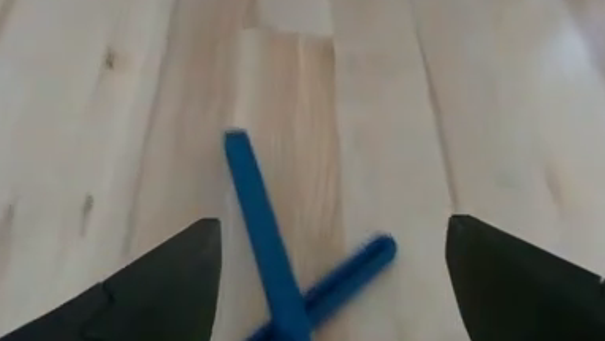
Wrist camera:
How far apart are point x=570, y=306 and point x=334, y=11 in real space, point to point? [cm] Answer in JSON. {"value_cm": 22.7}
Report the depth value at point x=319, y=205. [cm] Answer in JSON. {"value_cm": 20.2}
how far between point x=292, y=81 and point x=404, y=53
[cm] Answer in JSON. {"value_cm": 6.2}
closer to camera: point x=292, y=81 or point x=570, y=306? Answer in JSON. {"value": "point x=570, y=306"}
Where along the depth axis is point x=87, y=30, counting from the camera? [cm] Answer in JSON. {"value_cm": 24.2}
